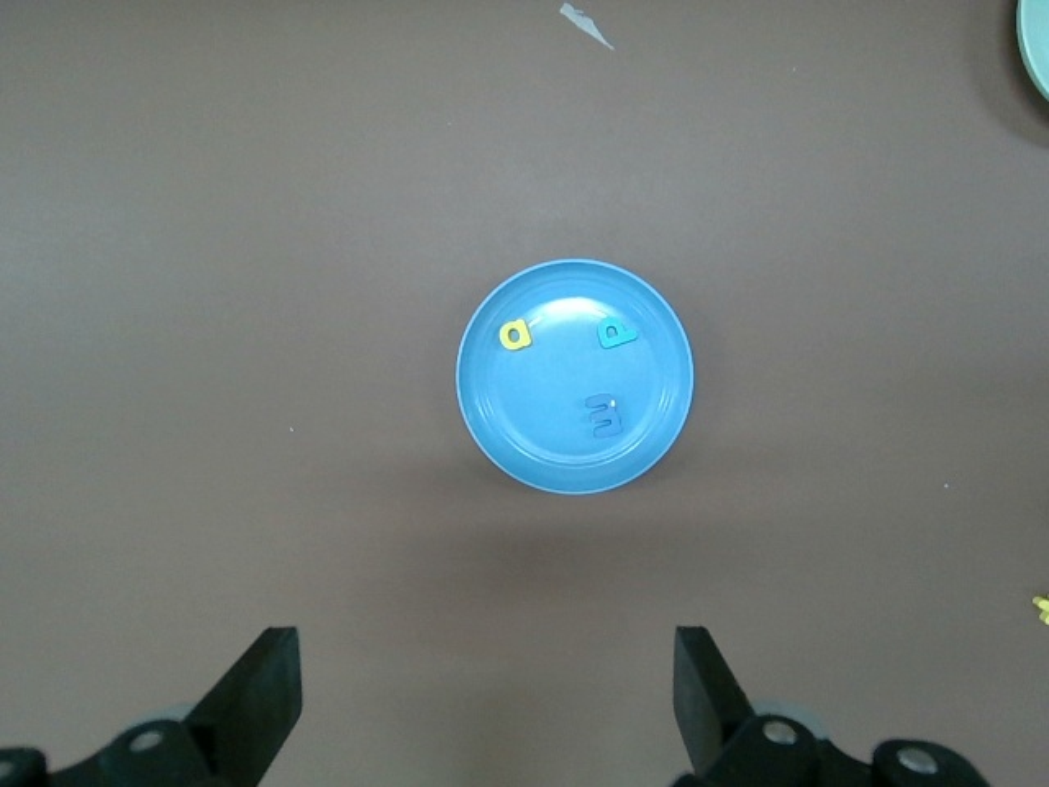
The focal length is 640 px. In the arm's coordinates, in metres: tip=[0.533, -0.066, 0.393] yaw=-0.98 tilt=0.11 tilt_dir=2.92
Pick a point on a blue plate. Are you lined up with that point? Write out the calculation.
Blue plate: at (574, 373)
Going straight down, the gripper lands at: (553, 398)
Error right in the image ~ 0.018 m
Error up in the image ~ 0.022 m
Image right, in the arm's axes = (cos(yaw), sin(yaw)) = (cos(-0.98), sin(-0.98)) = (0.557, -0.830)
Image up, in the arm's axes = (-sin(yaw), cos(yaw)) = (0.830, 0.557)
Move = error right * image right + error up * image up = 0.018 * (0.557, -0.830) + 0.022 * (0.830, 0.557) = (0.028, -0.003) m
Target = tip + move = (0.533, -0.066) + (0.028, -0.003) = (0.561, -0.069) m
Length of the move = sqrt(0.028**2 + (-0.003)**2) = 0.028 m
Lined up (within 0.02 m)? 0.028 >= 0.02, so no
